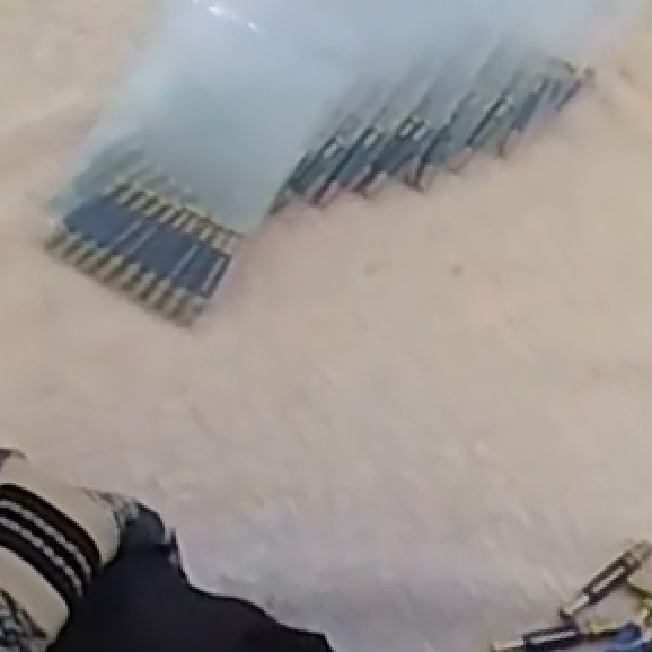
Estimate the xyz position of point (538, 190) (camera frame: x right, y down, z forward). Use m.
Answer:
(0.087, -0.055, 0.511)

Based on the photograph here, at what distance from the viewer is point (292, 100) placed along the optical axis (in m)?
0.494

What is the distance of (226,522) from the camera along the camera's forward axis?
41.3cm

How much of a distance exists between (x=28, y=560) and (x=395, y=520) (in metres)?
0.146

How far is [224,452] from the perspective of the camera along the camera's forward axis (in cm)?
43.1

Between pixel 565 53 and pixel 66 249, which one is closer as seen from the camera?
pixel 66 249

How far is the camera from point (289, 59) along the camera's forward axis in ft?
1.624

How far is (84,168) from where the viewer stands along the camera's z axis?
502 millimetres

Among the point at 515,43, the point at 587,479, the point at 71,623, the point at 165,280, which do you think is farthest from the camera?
the point at 515,43

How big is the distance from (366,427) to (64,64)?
23.5 cm

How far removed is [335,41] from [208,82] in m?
0.052

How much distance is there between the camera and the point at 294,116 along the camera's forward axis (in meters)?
0.494

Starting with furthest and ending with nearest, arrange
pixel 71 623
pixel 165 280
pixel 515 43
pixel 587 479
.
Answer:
pixel 515 43 > pixel 165 280 > pixel 587 479 > pixel 71 623

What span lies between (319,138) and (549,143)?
0.336 feet

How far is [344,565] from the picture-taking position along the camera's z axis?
1.318ft

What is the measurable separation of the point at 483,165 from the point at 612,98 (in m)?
0.072

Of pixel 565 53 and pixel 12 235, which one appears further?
pixel 565 53

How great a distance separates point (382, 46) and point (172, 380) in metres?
0.161

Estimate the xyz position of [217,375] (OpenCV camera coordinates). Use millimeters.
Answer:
(-37, 17, 447)

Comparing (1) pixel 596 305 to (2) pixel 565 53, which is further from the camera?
(2) pixel 565 53

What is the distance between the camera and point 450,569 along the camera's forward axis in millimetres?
403

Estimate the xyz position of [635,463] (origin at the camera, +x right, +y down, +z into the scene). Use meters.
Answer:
(0.106, 0.047, 0.432)

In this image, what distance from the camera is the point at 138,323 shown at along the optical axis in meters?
0.469
